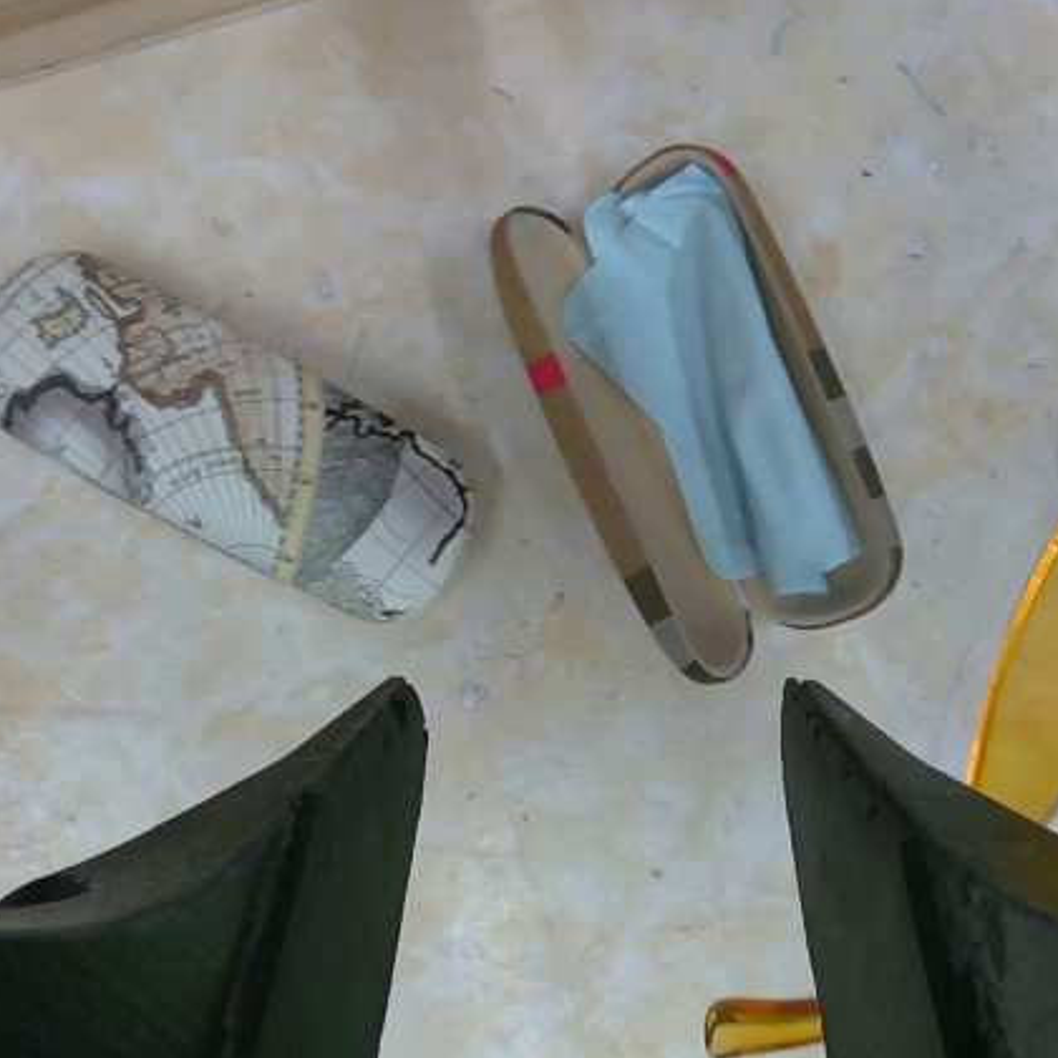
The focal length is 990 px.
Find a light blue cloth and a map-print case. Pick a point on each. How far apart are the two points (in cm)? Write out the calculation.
Light blue cloth: at (666, 313), depth ~ 33.0 cm
Map-print case: at (94, 366), depth ~ 28.2 cm
Offset across the image ~ 17.1 cm
Depth offset = 33.0 - 28.2 = 4.8 cm
Total distance = sqrt(offset across the image**2 + depth offset**2) = sqrt(17.1**2 + 4.8**2) = 17.8 cm
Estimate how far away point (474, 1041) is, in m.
0.334
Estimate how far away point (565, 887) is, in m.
0.338
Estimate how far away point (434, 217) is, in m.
0.333
